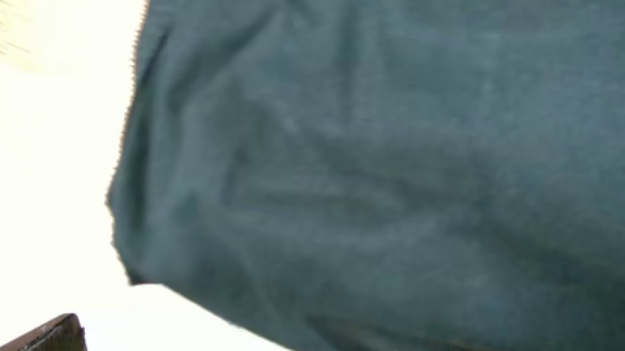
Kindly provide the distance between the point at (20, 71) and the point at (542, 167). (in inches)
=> 8.4 inches
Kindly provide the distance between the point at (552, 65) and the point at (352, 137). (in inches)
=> 2.6 inches
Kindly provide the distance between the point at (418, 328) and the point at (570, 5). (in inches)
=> 4.4 inches
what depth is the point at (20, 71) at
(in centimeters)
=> 18.6 centimeters
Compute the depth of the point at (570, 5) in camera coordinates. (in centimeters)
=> 13.8 centimeters
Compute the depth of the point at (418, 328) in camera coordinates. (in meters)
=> 0.126 meters
